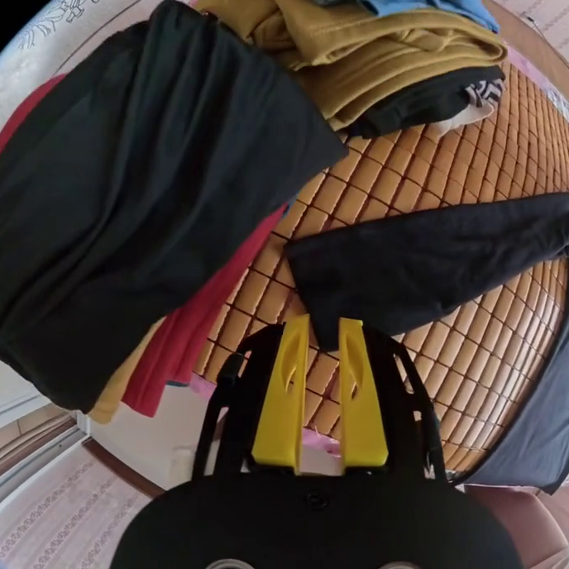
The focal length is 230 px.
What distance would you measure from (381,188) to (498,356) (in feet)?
0.907

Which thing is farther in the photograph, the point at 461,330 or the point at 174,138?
the point at 461,330

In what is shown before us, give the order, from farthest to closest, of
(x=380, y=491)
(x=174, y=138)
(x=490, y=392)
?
(x=490, y=392)
(x=174, y=138)
(x=380, y=491)

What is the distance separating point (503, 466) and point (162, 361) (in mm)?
518

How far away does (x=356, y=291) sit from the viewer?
0.233m

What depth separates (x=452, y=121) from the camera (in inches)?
7.83

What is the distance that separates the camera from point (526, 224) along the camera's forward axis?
21.5 cm

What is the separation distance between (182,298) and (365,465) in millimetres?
145

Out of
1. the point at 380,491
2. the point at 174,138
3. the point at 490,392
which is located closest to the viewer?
the point at 380,491

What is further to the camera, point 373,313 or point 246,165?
point 373,313

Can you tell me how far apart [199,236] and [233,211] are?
0.084 feet

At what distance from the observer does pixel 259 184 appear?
0.460 feet

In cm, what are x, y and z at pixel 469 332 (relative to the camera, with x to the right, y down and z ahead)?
(23.3, 5.6, 23.1)

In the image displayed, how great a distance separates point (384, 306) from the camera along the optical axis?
230 mm

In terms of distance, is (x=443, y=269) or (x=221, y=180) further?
(x=443, y=269)

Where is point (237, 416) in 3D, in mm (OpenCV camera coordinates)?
(-17, 43, 70)

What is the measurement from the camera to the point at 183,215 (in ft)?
0.420

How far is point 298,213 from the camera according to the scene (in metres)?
0.248

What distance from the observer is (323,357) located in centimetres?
23.5

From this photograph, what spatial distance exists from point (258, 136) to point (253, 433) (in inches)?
6.07

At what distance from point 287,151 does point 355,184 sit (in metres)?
0.132

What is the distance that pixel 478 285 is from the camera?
0.727ft

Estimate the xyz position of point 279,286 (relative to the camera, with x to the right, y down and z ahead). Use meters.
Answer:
(-0.006, 0.002, 0.244)
